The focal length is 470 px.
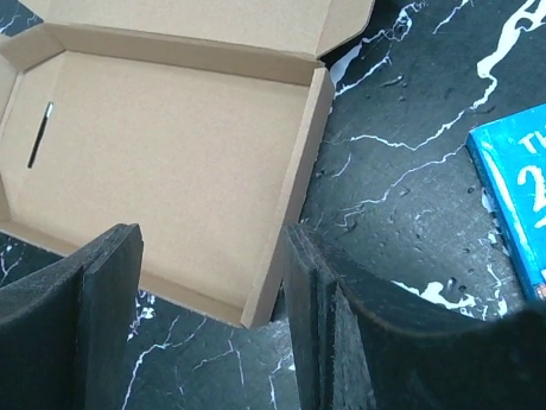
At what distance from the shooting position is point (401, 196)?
0.237 meters

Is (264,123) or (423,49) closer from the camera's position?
(423,49)

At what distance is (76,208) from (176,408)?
13.8 cm

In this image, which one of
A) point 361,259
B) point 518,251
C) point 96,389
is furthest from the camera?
point 361,259

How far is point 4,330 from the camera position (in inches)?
2.56

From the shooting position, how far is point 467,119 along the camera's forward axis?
9.16 inches

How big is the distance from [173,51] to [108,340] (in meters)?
0.197

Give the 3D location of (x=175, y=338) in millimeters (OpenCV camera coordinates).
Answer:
(-56, 75, 266)

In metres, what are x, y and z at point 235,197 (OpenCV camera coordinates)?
(-0.021, -0.004, 0.263)

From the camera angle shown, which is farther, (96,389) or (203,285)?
(203,285)

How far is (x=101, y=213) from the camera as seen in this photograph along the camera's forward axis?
29.0 centimetres

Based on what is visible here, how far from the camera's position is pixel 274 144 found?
0.854 feet

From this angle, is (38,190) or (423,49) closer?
(423,49)

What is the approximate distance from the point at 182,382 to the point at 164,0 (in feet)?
0.711

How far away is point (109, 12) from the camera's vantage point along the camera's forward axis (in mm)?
272

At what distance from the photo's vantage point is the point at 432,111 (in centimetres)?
23.8

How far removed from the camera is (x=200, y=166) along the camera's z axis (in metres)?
0.272

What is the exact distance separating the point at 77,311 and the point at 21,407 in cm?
2.7

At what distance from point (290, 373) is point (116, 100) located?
0.198m

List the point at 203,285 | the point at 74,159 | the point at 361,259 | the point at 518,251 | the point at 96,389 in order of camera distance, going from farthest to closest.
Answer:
the point at 74,159 → the point at 203,285 → the point at 361,259 → the point at 518,251 → the point at 96,389

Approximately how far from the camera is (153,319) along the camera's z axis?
27.1 centimetres

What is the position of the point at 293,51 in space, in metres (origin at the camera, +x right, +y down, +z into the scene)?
(0.010, -0.076, 0.230)

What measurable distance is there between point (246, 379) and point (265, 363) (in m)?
0.014
